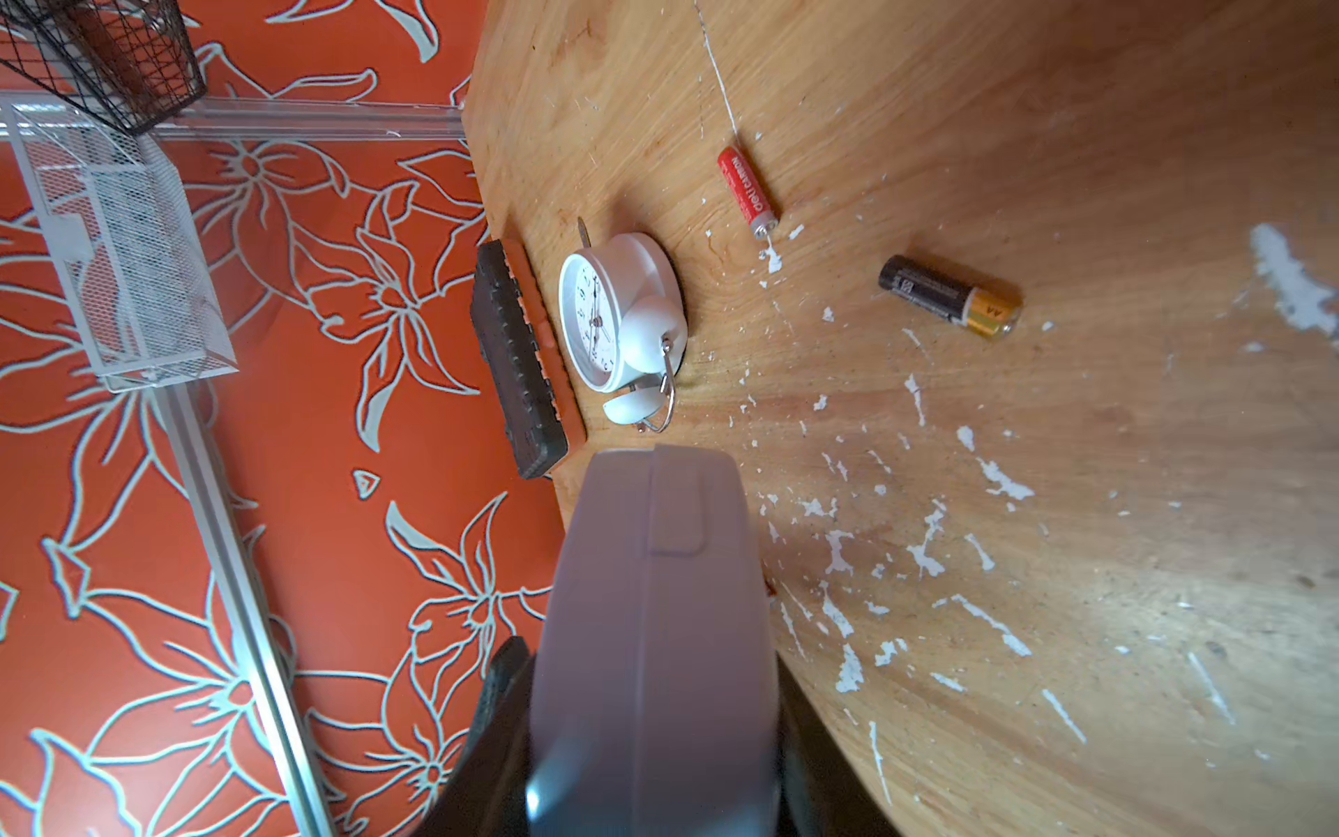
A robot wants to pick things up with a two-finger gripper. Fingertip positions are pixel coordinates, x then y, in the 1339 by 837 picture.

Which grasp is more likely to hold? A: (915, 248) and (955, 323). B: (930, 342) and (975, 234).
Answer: B

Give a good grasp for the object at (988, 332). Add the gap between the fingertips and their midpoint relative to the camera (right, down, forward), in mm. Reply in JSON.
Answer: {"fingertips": [[930, 335], [975, 243]], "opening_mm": 35, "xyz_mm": [114, -42, 180]}

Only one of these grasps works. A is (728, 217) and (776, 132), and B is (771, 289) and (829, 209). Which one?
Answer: A

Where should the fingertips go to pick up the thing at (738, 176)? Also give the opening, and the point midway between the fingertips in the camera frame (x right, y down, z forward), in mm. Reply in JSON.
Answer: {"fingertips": [[737, 211], [773, 160]], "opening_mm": 35, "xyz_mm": [53, -110, 252]}

